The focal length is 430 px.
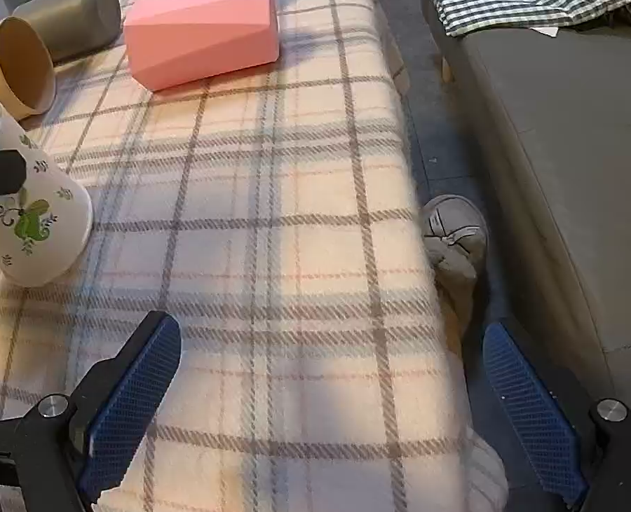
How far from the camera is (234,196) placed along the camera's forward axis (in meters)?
0.215

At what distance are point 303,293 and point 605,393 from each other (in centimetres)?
32.4

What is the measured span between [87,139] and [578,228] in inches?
18.20

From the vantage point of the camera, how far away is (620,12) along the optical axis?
56.1 cm

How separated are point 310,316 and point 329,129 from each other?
0.110 metres

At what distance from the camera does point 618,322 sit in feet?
1.111

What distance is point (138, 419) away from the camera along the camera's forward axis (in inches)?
3.51

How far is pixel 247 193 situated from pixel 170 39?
120mm

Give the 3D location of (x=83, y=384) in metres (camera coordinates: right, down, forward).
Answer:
(-0.051, 0.029, 0.082)

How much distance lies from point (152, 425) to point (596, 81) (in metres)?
0.675

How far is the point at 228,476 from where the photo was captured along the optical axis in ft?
0.475

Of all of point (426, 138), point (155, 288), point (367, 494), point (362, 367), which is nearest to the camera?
point (367, 494)

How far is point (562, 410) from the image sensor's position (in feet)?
0.239

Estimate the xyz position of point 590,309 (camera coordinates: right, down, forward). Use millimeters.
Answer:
(266, 60, 359)

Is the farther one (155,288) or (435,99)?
(435,99)

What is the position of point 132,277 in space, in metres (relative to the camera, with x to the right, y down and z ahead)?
(-0.089, 0.012, 0.198)

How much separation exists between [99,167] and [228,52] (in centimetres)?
11.0

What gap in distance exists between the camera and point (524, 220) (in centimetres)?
47.5

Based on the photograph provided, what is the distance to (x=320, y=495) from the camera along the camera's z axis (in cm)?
13.7

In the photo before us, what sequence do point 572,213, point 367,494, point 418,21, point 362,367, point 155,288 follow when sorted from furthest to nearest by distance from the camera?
point 418,21
point 572,213
point 155,288
point 362,367
point 367,494

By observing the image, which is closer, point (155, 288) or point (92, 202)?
point (155, 288)

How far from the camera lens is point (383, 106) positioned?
0.235 m

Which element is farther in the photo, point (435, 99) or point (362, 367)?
point (435, 99)
